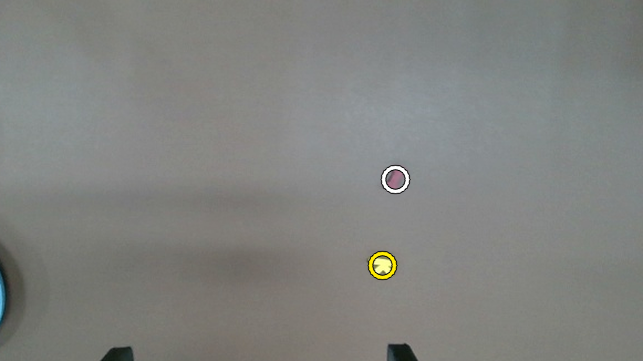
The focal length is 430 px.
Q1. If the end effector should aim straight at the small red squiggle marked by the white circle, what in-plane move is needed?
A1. The alignment correction needed for the small red squiggle marked by the white circle in the end effector's frame is 15.1 centimeters to the right and 3.4 centimeters up.

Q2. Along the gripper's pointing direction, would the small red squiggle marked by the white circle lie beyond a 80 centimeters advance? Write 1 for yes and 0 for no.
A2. 0

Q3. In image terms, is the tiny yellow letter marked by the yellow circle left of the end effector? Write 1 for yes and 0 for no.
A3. 0

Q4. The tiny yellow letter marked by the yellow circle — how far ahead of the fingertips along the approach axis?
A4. The approach-axis offset between the TCP and the tiny yellow letter marked by the yellow circle is 39.7 centimeters.

